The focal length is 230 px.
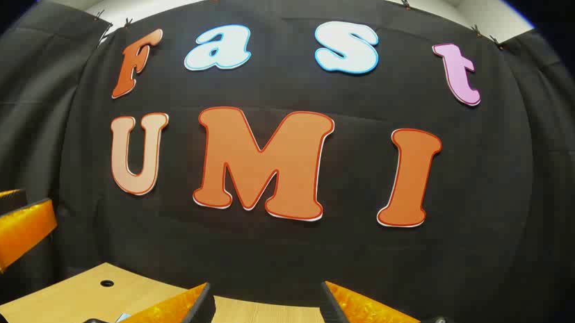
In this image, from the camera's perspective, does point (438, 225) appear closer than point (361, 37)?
Yes

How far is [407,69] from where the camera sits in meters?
0.568

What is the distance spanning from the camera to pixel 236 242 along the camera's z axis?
0.556 m

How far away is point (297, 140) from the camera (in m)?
0.557

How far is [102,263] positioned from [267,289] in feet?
2.175

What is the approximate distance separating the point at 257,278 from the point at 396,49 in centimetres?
91.9

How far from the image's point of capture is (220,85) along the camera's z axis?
23.19 inches

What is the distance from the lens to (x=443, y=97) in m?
0.553

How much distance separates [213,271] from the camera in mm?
561

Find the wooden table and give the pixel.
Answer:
(84,301)

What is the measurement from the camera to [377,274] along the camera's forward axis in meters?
0.539

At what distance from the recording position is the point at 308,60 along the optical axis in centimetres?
58.5

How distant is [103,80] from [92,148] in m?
0.351

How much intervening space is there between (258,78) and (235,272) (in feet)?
2.088

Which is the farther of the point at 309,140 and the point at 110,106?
the point at 110,106

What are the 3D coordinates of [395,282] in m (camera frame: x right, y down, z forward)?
(0.348, 0.404, 0.535)

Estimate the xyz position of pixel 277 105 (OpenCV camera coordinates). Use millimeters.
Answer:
(-23, -167, 573)
